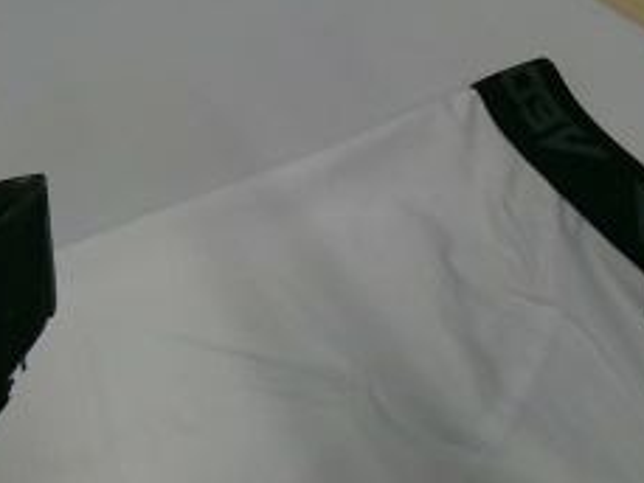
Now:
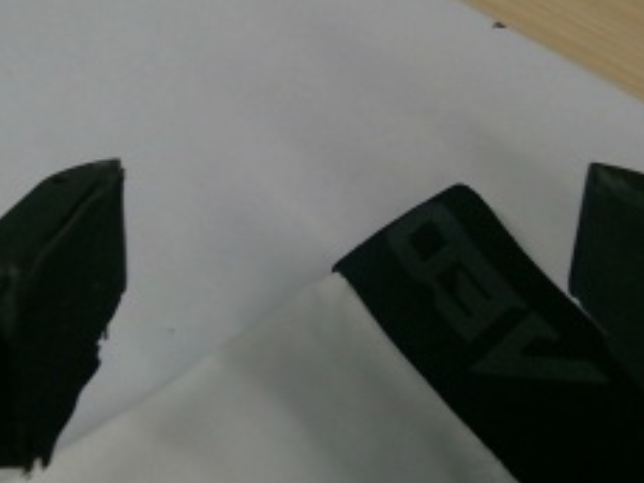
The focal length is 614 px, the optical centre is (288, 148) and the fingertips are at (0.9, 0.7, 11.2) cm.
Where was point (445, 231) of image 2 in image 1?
[533, 77]
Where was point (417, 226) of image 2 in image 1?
[518, 72]
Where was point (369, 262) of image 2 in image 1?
[490, 86]
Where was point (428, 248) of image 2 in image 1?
[522, 84]
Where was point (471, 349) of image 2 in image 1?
[539, 136]
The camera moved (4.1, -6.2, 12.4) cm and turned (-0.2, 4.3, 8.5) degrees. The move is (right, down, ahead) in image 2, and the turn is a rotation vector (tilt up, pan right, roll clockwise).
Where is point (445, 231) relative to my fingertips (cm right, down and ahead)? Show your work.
Same point in image 1: (533, 77)
Lens distortion: small
Without the rotation = (533, 77) rotated by (0.2, -4.3, -8.5) degrees = (468, 45)
Parallax in y = 45 - 231 = -186 px
Pixels from centre = 45 - 148 = -103 px
Depth = (focal length × move down - pixels from centre × move ahead) / parallax = (614 × (-6.2) - (-103) × 12.4) / (-186) = (-3806.8 - (-1277.2)) / (-186) = -2529.6 / (-186) = 13.6 cm
Right of the camera = (x - centre x) × depth / focal length = (445 - 288) × 13.6 / 614 = 3.5 cm
Down from the camera = (y - centre y) × depth / focal length = (231 - 148) × 13.6 / 614 = 1.8 cm
Offset = (right, down, depth) - fingertips = (3.5, 1.8, 13.6) - (0.9, 0.7, 11.2) = (2.6, 1.1, 2.4) cm
Between the fingers? no
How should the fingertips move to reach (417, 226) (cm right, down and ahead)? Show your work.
Same point in image 1: (518, 72)
Lens distortion: small
Without the rotation = (518, 72) rotated by (0.2, -4.3, -8.5) degrees = (454, 43)
Parallax in y = 43 - 226 = -183 px
Pixels from centre = 43 - 148 = -105 px
Depth = (focal length × move down - pixels from centre × move ahead) / parallax = (614 × (-6.2) - (-105) × 12.4) / (-183) = (-3806.8 - (-1302)) / (-183) = -2504.8 / (-183) = 13.7 cm
Right of the camera = (x - centre x) × depth / focal length = (417 - 288) × 13.7 / 614 = 2.9 cm
Down from the camera = (y - centre y) × depth / focal length = (226 - 148) × 13.7 / 614 = 1.7 cm
Offset = (right, down, depth) - fingertips = (2.9, 1.7, 13.7) - (0.9, 0.7, 11.2) = (2.0, 1.0, 2.5) cm
Between the fingers? no
